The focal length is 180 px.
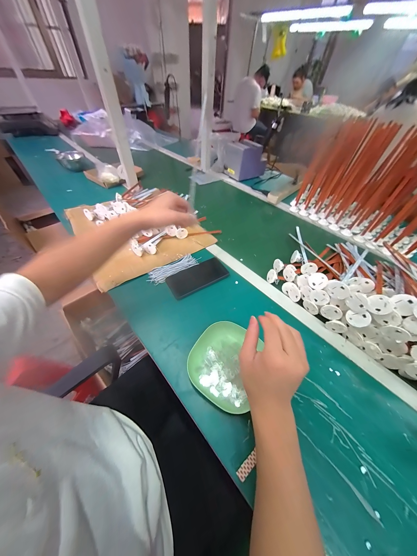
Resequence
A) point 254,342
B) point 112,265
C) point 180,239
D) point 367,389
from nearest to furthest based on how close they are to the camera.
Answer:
1. point 254,342
2. point 367,389
3. point 112,265
4. point 180,239

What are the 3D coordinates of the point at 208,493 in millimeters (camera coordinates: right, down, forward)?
(-1, 560, 463)

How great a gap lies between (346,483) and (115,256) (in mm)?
638

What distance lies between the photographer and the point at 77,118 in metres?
1.420

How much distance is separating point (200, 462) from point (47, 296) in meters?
0.610

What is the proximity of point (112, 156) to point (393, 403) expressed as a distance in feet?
5.419

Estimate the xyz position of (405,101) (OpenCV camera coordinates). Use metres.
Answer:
(1.692, -1.518, 1.534)

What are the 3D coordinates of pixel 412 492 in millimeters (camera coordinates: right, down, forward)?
(288, 302, 252)

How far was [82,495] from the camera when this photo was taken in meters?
0.255

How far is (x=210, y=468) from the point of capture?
50.6 centimetres

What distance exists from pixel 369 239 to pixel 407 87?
6.866ft

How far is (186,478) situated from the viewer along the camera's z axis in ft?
1.665

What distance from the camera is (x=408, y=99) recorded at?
152.2 cm

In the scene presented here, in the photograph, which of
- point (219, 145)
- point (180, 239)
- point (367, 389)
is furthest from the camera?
point (219, 145)

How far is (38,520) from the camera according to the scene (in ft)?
0.594

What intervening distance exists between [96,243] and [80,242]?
2.4cm

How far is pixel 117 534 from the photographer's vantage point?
249mm

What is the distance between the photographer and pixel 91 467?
30.3 centimetres

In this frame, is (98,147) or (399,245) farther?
(98,147)

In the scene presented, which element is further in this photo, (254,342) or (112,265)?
(112,265)

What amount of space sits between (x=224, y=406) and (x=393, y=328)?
13.00 inches

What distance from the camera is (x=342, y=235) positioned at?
0.653m

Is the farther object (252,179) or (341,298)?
(252,179)
